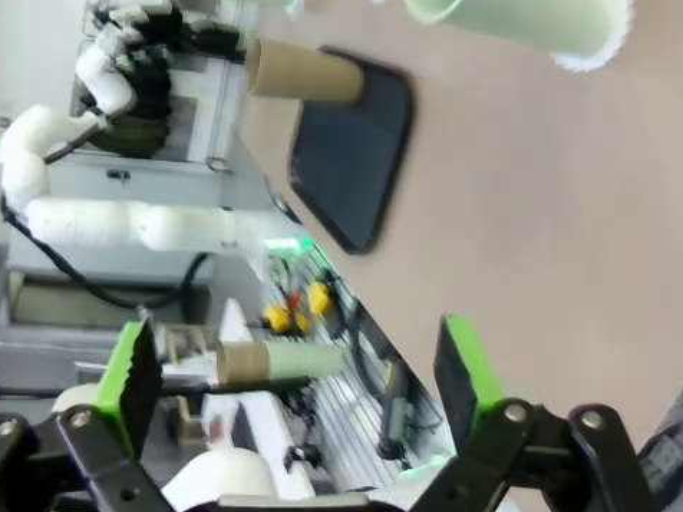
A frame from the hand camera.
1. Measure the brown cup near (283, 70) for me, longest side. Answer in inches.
7.0
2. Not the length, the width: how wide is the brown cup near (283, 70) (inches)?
2.8
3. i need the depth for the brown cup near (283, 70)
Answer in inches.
27.4
